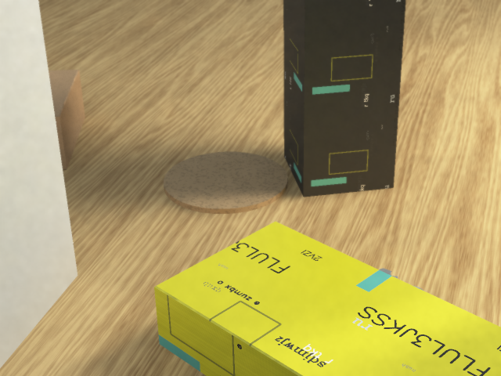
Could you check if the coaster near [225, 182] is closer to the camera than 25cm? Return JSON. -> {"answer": false}
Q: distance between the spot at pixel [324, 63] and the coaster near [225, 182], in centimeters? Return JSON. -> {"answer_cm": 11.9}
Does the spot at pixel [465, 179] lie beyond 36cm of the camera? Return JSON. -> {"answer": true}
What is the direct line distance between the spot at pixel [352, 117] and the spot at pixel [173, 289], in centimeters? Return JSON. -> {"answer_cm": 20.6}
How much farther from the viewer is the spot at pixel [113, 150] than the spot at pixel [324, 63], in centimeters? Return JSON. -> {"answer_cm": 12.3}
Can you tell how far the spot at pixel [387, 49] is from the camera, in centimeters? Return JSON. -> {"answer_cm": 55.2}
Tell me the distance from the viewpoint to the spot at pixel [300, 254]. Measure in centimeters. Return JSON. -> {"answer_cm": 45.6}
